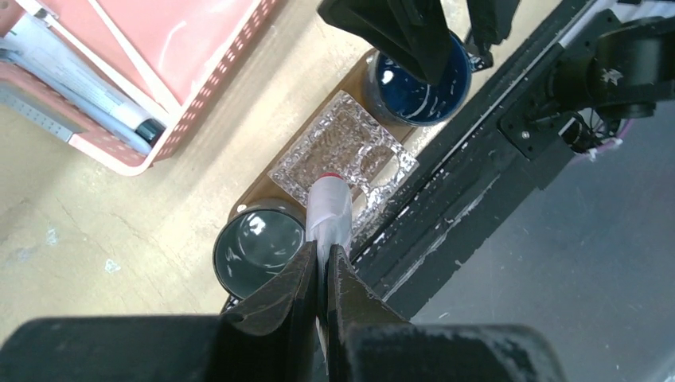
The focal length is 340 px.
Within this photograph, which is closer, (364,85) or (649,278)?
(364,85)

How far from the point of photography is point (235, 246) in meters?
0.352

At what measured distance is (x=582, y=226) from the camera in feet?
1.537

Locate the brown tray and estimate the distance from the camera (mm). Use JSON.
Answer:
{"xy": [256, 189], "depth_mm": 381}

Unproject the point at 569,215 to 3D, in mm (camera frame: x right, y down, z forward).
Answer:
(310, 31, 463)

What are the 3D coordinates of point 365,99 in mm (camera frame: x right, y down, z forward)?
(26, -100, 370)

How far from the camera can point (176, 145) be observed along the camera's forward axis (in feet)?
1.234

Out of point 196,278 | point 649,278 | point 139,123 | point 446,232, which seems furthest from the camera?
point 649,278

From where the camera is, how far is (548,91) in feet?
1.392

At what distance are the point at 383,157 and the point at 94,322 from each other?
11.48 inches

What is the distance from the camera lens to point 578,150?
17.70 inches

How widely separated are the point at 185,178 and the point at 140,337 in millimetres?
398

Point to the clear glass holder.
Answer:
(346, 151)

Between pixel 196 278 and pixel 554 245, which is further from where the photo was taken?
pixel 554 245

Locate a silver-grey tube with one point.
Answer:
(329, 213)

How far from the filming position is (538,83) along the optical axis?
429 mm

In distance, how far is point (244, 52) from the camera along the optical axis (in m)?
0.382

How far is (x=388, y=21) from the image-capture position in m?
0.156

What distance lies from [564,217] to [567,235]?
26 millimetres

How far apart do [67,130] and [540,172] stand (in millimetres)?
522
